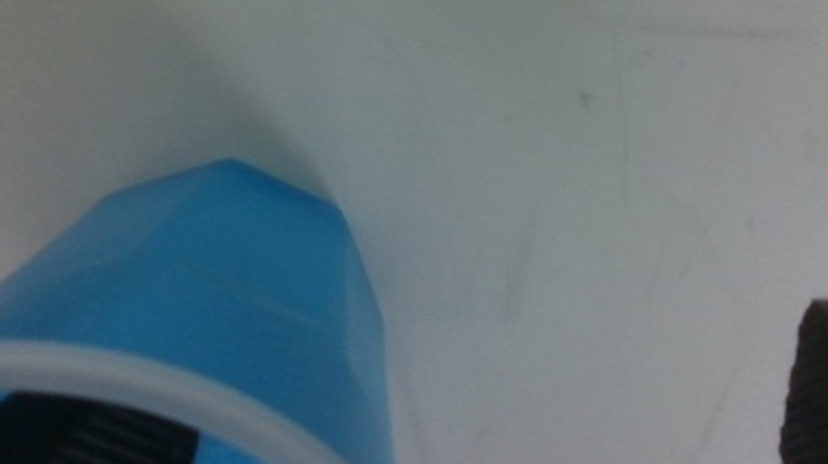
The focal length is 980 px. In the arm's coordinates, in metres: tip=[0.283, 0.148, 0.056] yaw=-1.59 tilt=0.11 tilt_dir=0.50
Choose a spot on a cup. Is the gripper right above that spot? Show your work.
Cup: pixel (214, 295)
Where the gripper would land: (496, 232)
Offset right in the picture: about -0.036 m
Offset up in the picture: about 0.004 m
Picture right, in the arm's axes = (cos(yaw), sin(yaw)) = (cos(-1.59), sin(-1.59)) = (-0.019, -1.000)
Picture up, in the arm's axes = (-sin(yaw), cos(yaw)) = (1.000, -0.019)
Move = offset right * picture right + offset up * picture up = -0.036 * (-0.019, -1.000) + 0.004 * (1.000, -0.019) = (0.005, 0.036) m
Goal = tip + move = (0.283, 0.148) + (0.005, 0.036) = (0.288, 0.184) m
Distance to move = sqrt(0.005^2 + 0.036^2) = 0.036 m
Lined up (within 0.02 m)? 0.036 >= 0.02, so no
